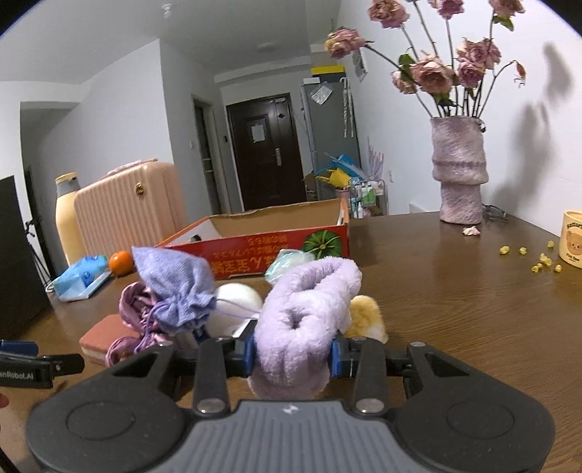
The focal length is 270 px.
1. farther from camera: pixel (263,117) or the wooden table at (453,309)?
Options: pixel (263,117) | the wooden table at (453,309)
pixel (263,117)
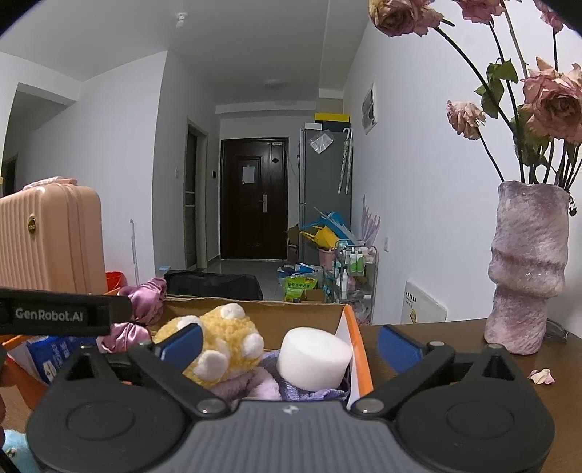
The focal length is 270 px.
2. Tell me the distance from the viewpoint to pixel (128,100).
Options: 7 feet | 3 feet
7 feet
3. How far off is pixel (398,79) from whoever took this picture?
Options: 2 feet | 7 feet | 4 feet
4 feet
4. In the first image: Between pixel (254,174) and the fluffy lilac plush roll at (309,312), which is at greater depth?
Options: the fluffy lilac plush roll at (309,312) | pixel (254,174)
pixel (254,174)
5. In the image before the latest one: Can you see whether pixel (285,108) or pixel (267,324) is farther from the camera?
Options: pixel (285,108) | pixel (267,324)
pixel (285,108)
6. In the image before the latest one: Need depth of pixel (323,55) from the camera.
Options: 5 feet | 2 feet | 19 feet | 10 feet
10 feet
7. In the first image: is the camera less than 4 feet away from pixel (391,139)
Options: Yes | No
No
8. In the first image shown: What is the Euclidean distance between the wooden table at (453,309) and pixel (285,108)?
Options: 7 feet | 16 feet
16 feet
